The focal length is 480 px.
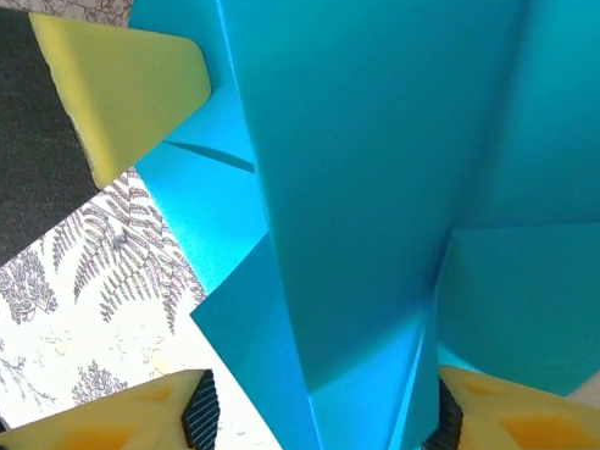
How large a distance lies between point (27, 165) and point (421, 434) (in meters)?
0.09

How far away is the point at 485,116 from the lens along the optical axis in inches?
3.33

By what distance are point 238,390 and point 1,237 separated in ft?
0.29

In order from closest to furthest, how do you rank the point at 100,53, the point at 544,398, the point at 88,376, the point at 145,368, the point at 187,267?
the point at 544,398, the point at 100,53, the point at 187,267, the point at 145,368, the point at 88,376

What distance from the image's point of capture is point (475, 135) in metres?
0.09

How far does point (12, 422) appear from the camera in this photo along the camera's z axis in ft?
0.98

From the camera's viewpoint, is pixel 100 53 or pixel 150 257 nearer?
pixel 100 53

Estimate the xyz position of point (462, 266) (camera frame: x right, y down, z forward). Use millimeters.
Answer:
(33, 8, 96)

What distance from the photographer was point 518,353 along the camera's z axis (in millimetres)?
94

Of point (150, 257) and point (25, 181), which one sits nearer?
point (25, 181)

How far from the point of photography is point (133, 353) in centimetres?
19.3

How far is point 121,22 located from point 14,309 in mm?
179

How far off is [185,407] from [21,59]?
70mm

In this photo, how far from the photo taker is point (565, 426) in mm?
69

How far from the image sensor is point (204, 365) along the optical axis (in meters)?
0.17

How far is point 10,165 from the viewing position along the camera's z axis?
0.09 meters

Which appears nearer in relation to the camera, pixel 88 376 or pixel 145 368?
pixel 145 368

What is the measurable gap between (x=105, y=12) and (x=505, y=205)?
0.14m

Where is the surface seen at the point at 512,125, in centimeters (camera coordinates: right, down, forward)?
(3.9, -1.8, 8.4)

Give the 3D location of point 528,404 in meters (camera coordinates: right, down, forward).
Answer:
(0.035, 0.027, 0.072)

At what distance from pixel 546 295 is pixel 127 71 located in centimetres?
9.6

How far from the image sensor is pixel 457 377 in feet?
0.27

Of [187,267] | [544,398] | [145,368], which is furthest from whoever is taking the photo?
[145,368]
